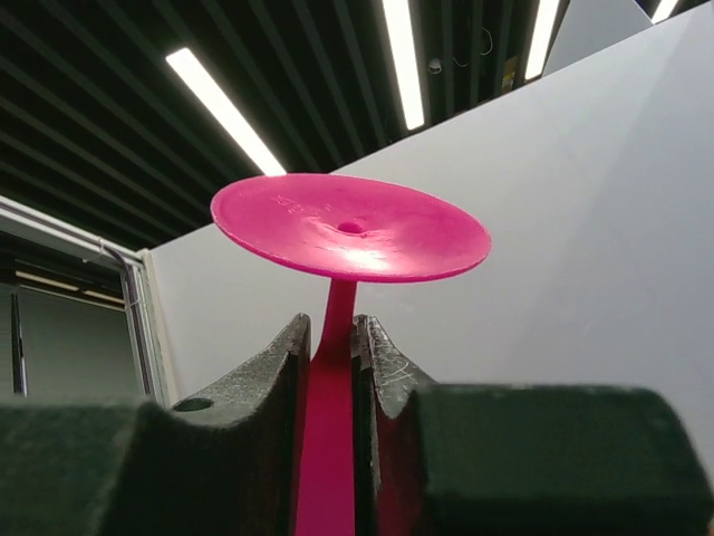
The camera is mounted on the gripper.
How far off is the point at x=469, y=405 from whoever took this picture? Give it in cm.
Its depth is about 3.3 centimeters.
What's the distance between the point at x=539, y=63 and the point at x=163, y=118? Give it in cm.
roughly 201.6 centimeters
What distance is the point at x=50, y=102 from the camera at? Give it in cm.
Around 167.5 centimeters.
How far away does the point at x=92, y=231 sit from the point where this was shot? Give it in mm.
Close to 2558 millimeters.
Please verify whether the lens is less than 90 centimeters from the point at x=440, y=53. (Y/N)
N
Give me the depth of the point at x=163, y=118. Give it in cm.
Close to 204.4 centimeters.
